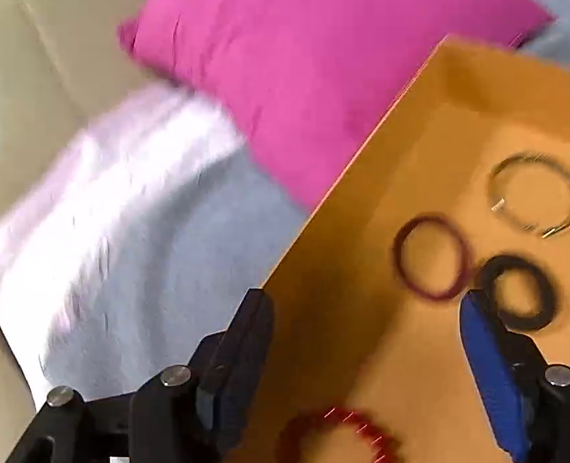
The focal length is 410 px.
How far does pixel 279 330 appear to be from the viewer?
0.21 m

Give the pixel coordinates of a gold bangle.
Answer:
(537, 197)

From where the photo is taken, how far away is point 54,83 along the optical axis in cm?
39.1

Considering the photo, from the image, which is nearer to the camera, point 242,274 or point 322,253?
point 322,253

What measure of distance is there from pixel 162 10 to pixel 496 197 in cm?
37.2

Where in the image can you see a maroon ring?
(431, 259)

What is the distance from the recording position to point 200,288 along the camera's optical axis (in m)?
0.26

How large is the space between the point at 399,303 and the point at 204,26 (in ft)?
0.91

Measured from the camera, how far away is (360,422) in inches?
7.01

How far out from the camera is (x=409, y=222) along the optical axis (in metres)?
0.25

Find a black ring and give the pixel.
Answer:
(520,293)

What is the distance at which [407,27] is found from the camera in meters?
0.28

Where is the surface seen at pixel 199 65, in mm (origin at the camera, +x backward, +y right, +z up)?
(-326, -78, 139)

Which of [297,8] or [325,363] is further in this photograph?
[297,8]

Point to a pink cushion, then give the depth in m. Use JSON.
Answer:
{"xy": [318, 31], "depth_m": 0.273}

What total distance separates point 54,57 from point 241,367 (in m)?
0.46

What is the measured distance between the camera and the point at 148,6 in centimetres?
40.4

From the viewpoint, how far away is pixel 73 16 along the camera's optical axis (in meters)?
0.40

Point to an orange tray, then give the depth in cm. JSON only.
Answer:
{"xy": [563, 110], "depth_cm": 22.9}

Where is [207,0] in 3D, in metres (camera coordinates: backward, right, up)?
(-0.330, -0.080, 0.209)

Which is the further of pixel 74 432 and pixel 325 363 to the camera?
pixel 325 363

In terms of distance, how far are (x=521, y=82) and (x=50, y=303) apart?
386 millimetres
